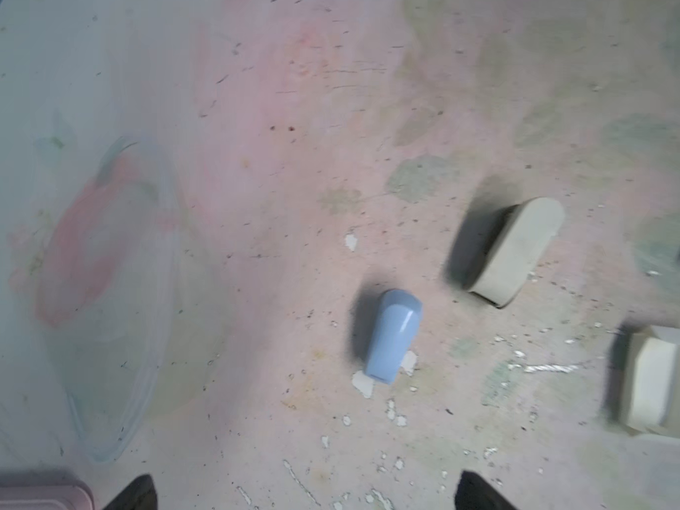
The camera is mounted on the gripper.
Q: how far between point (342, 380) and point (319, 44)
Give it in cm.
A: 24.6 centimetres
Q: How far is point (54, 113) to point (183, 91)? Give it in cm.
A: 13.2 centimetres
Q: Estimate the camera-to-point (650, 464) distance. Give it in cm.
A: 23.2 centimetres
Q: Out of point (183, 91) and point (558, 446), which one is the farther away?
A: point (183, 91)
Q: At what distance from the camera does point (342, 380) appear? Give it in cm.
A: 25.4 centimetres
